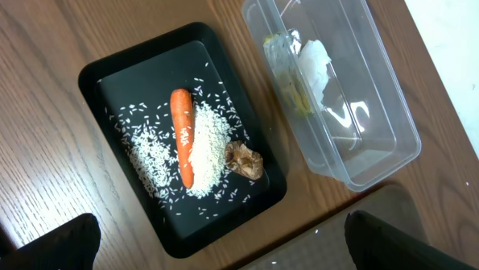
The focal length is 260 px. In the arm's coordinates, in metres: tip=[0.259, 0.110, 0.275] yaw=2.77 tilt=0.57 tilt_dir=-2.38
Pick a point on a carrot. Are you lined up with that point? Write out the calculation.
Carrot: pixel (181, 104)
Going straight down, the gripper lands at: (170, 167)
Offset right in the picture ≈ 0.012 m
Offset up in the picture ≈ 0.085 m
Picture right, in the arm's axes = (cos(yaw), sin(yaw)) = (cos(2.77), sin(2.77)) = (-0.932, 0.363)
Picture up, in the arm's axes = (-sin(yaw), cos(yaw)) = (-0.363, -0.932)
Move = offset right · picture right + offset up · picture up = 0.012 · (-0.932, 0.363) + 0.085 · (-0.363, -0.932) = (-0.042, -0.075) m
Target = tip + move = (0.259, 0.110) + (-0.042, -0.075) = (0.217, 0.035) m
Distance to move = √((-0.042)² + (-0.075)²) = 0.086 m
Lined up (within 0.02 m)? 0.086 ≥ 0.02, so no
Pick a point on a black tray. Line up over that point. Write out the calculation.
Black tray: pixel (134, 76)
Going straight down, the gripper lands at: (170, 167)
Offset right in the picture ≈ -0.051 m
Offset up in the picture ≈ 0.125 m
Picture right, in the arm's axes = (cos(yaw), sin(yaw)) = (cos(2.77), sin(2.77)) = (-0.932, 0.363)
Picture up, in the arm's axes = (-sin(yaw), cos(yaw)) = (-0.363, -0.932)
Move = offset right · picture right + offset up · picture up = -0.051 · (-0.932, 0.363) + 0.125 · (-0.363, -0.932) = (0.002, -0.135) m
Target = tip + move = (0.259, 0.110) + (0.002, -0.135) = (0.261, -0.025) m
Distance to move = √(0.002² + (-0.135)²) = 0.135 m
Lined up before the move (within 0.02 m)? 0.135 ≥ 0.02, so no
